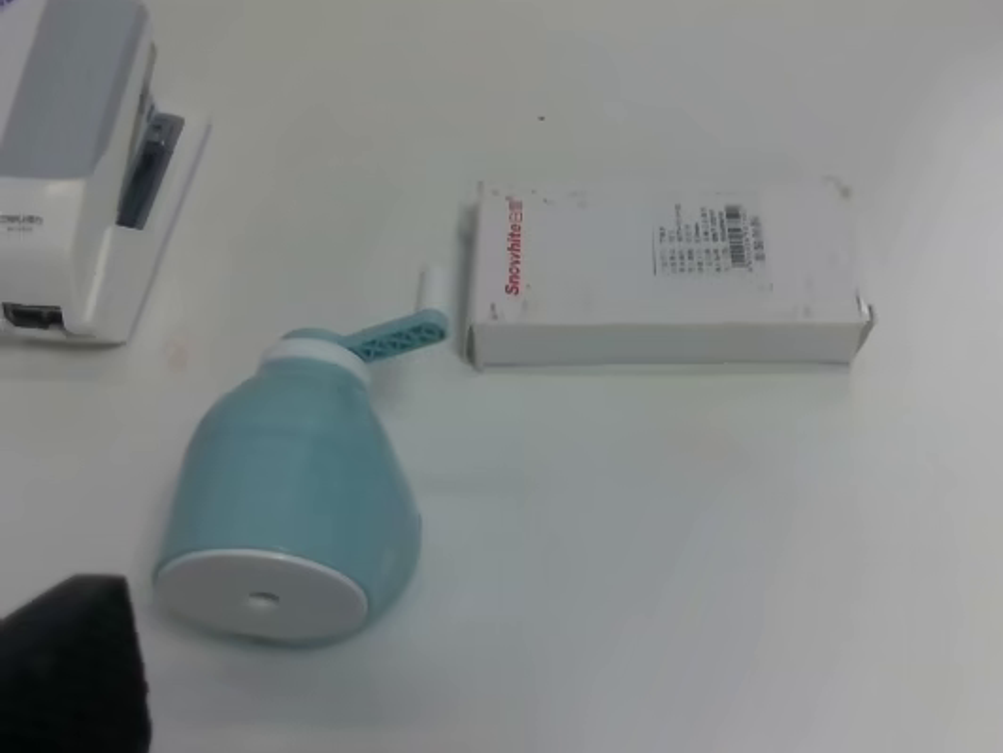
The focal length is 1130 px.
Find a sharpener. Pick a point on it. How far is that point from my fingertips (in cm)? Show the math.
Where the fingertips would meet: pixel (643, 661), depth ≈ 12.0 cm
Sharpener: pixel (293, 504), depth ≈ 31.7 cm
Forward = object depth − fingertip depth = 31.7 − 12.0 = 19.7 cm
Right of the fingertips ≈ -9.0 cm
Down from the fingertips ≈ 0.7 cm
Straight-line distance = √(forward² + right² + down²) = √(19.7² + (-9.0)² + 0.7²) = 21.7 cm
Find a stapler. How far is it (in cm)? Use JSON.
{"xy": [76, 136], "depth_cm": 41.7}
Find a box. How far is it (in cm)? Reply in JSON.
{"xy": [670, 270], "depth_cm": 44.6}
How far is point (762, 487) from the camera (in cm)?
42.0
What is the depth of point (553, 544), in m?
0.405
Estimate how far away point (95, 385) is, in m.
0.443
